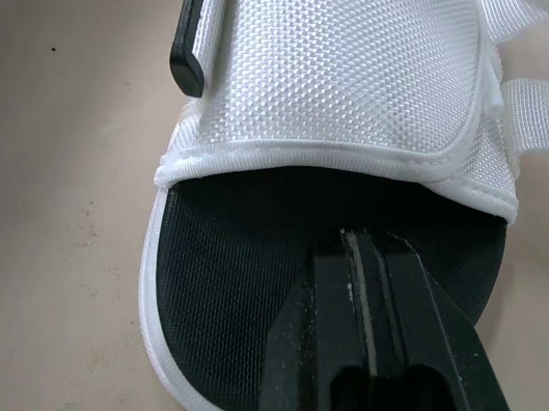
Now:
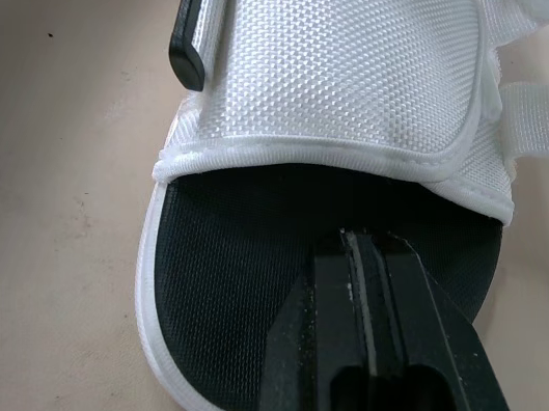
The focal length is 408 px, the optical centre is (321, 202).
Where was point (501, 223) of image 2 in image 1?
[505, 221]
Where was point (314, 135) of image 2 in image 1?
[312, 139]
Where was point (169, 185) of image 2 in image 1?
[170, 189]
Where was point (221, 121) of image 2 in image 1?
[220, 127]
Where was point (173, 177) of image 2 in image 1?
[174, 182]
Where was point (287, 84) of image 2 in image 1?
[284, 89]
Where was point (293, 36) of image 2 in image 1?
[289, 41]
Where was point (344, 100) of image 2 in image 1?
[340, 102]
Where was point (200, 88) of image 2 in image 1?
[200, 94]
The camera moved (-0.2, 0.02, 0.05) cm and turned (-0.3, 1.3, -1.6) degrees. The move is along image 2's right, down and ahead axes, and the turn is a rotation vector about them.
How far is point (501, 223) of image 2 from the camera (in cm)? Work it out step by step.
Match in image 1: (505, 221)
Lens distortion: small
Corrected for the turn = (505, 221) rotated by (0.3, -1.3, 1.6) degrees = (493, 224)
Parallax in x = 493 - 501 = -8 px, too small to triangulate
Depth: about 13.0 cm
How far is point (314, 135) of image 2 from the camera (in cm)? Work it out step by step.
Match in image 1: (312, 139)
Lens distortion: small
Corrected for the turn = (312, 139) rotated by (0.3, -1.3, 1.6) degrees = (305, 136)
Parallax in x = 305 - 314 = -9 px, too small to triangulate
Depth: about 8.2 cm
